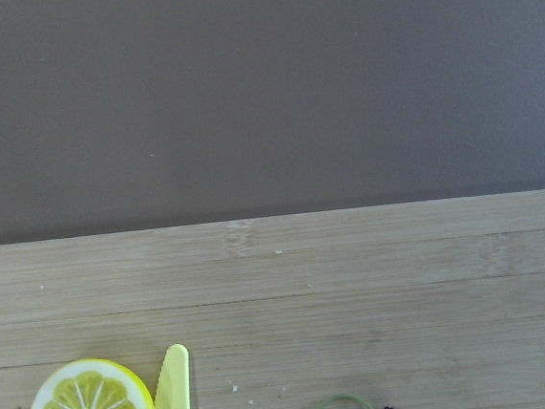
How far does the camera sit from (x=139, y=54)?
0.823 feet

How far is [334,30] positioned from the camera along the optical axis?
0.25 metres

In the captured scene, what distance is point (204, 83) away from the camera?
0.25m

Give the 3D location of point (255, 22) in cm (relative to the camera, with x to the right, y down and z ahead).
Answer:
(-1.0, -10.3, 25.2)

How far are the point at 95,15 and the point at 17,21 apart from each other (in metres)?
0.04

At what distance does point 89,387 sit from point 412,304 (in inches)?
6.69

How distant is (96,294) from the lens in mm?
231

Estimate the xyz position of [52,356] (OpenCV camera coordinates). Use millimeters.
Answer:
(-115, 80, 229)

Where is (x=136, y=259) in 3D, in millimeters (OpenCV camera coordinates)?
(-72, 29, 233)

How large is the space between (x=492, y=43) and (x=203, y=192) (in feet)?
0.60

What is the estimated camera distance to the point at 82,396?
212 millimetres

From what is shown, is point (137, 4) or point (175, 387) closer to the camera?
point (175, 387)

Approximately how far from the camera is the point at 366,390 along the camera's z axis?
0.772 ft

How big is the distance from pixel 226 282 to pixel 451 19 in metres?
0.19

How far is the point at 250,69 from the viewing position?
25.1cm

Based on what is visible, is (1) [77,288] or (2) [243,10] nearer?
(1) [77,288]

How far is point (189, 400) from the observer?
0.23m

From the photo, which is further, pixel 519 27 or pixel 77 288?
pixel 519 27

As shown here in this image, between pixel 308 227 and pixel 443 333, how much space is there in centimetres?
9.1

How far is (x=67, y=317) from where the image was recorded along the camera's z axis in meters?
0.23

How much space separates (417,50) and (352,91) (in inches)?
1.71
